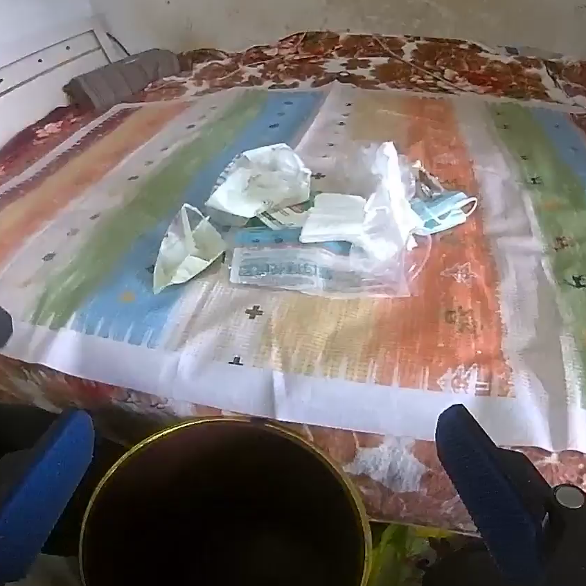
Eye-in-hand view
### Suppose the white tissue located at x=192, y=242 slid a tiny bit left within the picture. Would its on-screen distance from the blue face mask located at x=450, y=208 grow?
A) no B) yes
B

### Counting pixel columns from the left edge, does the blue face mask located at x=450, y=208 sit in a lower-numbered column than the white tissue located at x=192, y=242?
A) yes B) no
B

